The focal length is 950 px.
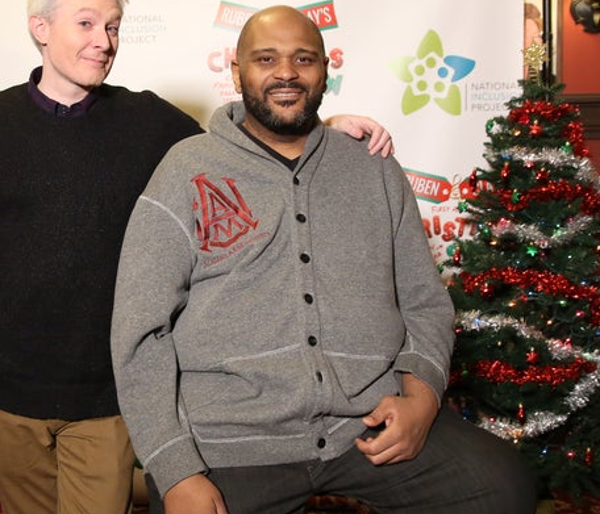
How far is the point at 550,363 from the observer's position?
3.17m

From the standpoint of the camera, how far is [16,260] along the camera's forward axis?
2.15 metres

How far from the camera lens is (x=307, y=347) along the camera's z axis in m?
2.00

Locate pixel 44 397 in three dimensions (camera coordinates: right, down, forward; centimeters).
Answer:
(-59, 33, 216)

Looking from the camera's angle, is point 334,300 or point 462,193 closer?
point 334,300

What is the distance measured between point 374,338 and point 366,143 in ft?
1.71

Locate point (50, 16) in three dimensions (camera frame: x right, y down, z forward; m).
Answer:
(-0.58, -0.56, 2.19)

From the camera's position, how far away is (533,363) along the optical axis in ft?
10.5

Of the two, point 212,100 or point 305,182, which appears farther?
point 212,100

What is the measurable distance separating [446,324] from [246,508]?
0.65m

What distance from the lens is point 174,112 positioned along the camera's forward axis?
2414 millimetres

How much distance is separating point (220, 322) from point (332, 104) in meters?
1.83

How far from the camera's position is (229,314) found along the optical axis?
2.01 metres

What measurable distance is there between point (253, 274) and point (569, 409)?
63.3 inches

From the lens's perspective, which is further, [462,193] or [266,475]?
[462,193]

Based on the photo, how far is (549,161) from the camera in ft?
10.4

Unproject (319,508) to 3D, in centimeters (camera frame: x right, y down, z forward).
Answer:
(5, 65, 246)

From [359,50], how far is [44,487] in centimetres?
207

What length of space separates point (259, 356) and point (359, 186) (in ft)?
1.57

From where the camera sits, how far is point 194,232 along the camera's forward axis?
6.71 feet

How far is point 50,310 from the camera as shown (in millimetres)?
2156
